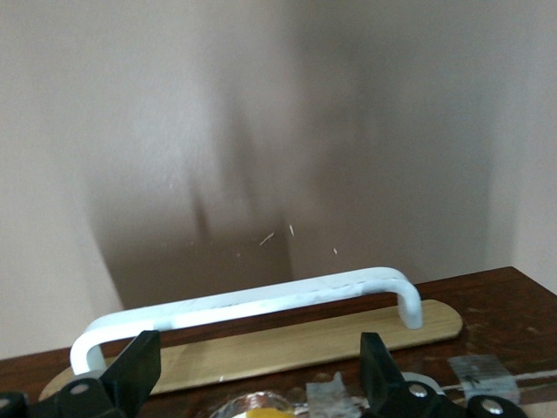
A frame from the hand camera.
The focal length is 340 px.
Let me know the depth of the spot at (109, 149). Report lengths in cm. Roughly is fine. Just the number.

27

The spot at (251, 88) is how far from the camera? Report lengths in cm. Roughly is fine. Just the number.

26

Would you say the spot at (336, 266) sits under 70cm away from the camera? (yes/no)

yes

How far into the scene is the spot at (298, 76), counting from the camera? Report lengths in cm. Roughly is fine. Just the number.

26

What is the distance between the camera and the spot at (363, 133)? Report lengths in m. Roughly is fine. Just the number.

0.28

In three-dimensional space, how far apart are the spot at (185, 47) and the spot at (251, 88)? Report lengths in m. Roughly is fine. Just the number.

0.06

